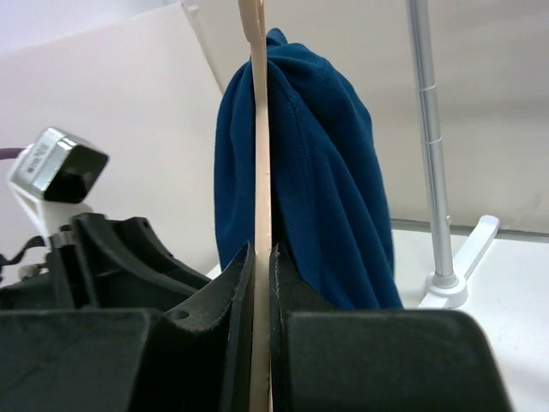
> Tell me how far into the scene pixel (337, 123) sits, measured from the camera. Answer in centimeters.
Estimated at 18 cm.
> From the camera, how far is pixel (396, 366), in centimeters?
About 3 cm.
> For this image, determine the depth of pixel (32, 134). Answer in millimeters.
Pixel (32, 134) sits about 588 mm away.
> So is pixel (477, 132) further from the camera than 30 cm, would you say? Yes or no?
yes
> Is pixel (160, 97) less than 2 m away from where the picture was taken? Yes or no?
yes
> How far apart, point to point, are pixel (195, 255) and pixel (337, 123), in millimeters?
Best guess: 707 mm.
